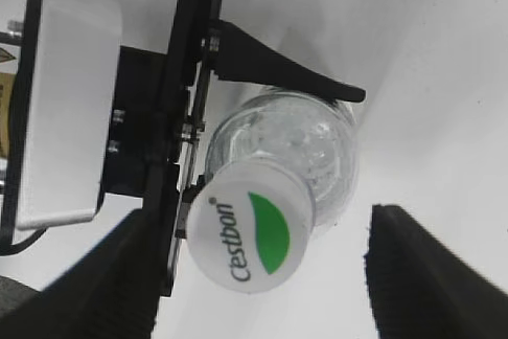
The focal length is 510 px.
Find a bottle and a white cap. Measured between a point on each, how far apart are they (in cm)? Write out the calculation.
Bottle: at (292, 187), depth ≈ 12.9 cm
White cap: at (250, 222), depth ≈ 12.6 cm
Difference in the image plane ≈ 1.3 cm
Depth difference = 12.9 - 12.6 = 0.3 cm
Distance = sqrt(difference in the image plane^2 + depth difference^2) = sqrt(1.3^2 + 0.3^2) = 1.3 cm
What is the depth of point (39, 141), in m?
0.143
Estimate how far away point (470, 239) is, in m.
0.297
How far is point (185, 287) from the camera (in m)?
0.331
